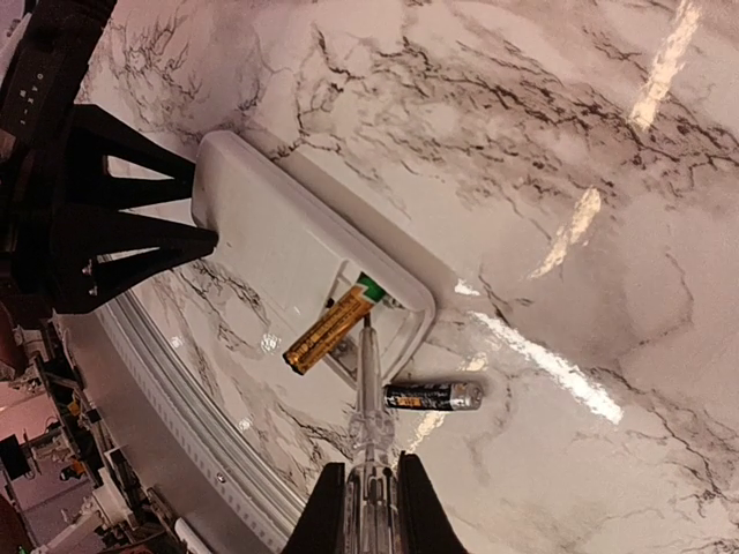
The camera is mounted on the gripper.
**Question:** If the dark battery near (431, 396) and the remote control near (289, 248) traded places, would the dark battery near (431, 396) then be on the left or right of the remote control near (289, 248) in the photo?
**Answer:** left

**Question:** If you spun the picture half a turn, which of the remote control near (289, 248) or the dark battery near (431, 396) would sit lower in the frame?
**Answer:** the remote control

